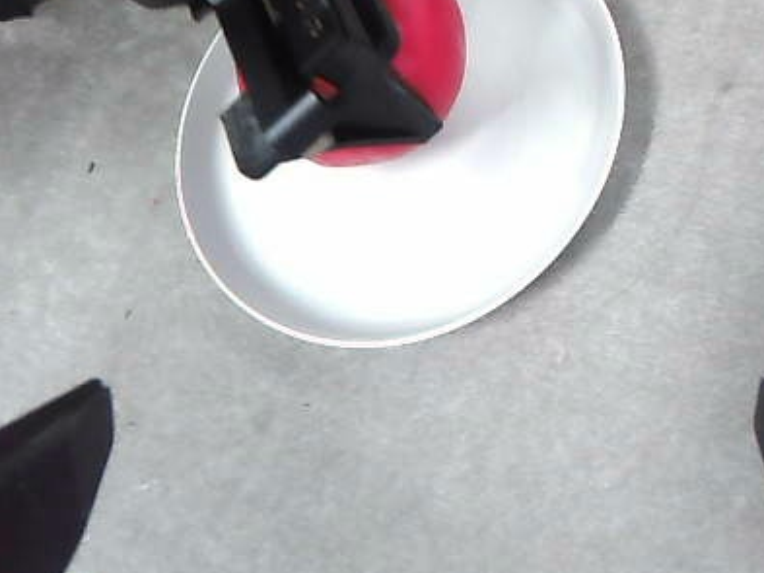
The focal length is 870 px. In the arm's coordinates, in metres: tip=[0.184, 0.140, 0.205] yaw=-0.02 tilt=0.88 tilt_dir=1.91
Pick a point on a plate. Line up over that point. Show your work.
Plate: at (438, 237)
Spot straight below the gripper: (656, 517)
Gap right in the picture ~ -0.070 m
Gap up in the picture ~ 0.100 m
Picture right, in the arm's axes = (cos(yaw), sin(yaw)) = (cos(-0.02), sin(-0.02)) = (1.000, -0.020)
Picture up, in the arm's axes = (-sin(yaw), cos(yaw)) = (0.020, 1.000)
Move = gap right * picture right + gap up * picture up = -0.070 * (1.000, -0.020) + 0.100 * (0.020, 1.000) = (-0.068, 0.101) m
New position = tip + move = (0.184, 0.140) + (-0.068, 0.101) = (0.116, 0.241) m
Distance to move = sqrt((-0.068)**2 + 0.101**2) = 0.122 m
Lined up before moving (within 0.02 m)? 0.122 >= 0.02, so no
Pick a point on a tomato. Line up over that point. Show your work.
Tomato: at (415, 24)
Spot straight below the gripper: (656, 517)
Gap right in the picture ~ -0.055 m
Gap up in the picture ~ 0.155 m
Picture right, in the arm's axes = (cos(yaw), sin(yaw)) = (cos(-0.02), sin(-0.02)) = (1.000, -0.020)
Picture up, in the arm's axes = (-sin(yaw), cos(yaw)) = (0.020, 1.000)
Move = gap right * picture right + gap up * picture up = -0.055 * (1.000, -0.020) + 0.155 * (0.020, 1.000) = (-0.052, 0.156) m
New position = tip + move = (0.184, 0.140) + (-0.052, 0.156) = (0.132, 0.296) m
Distance to move = sqrt((-0.052)**2 + 0.156**2) = 0.164 m
Lined up before moving (within 0.02 m)? 0.164 >= 0.02, so no
